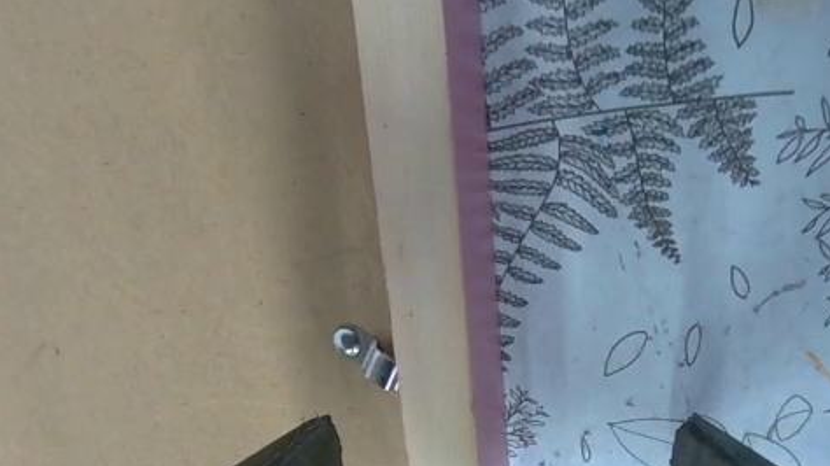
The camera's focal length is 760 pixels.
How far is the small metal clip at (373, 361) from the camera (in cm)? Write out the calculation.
Real span ≈ 1.8 cm
Opposite edges: (339, 327), (399, 387)
Span in the image = sqrt((399 - 339)^2 + (387 - 327)^2) = 85 px
Depth = focal length * real span / span in the image = 760 * 1.8 / 85 = 16.1 cm
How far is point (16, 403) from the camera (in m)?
0.199
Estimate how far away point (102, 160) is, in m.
0.164
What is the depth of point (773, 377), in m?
0.146
